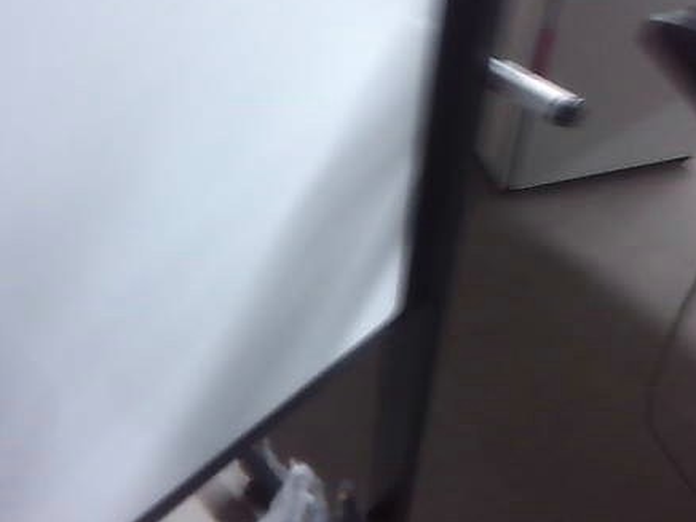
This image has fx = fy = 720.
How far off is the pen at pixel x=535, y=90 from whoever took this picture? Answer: 36.1 cm
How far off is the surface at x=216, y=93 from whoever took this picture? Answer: 26.4 cm
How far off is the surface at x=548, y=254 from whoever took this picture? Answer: 145.2 cm
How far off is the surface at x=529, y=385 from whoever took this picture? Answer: 124.3 cm
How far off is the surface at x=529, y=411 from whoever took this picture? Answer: 120.8 cm
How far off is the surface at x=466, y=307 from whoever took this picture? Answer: 136.3 cm
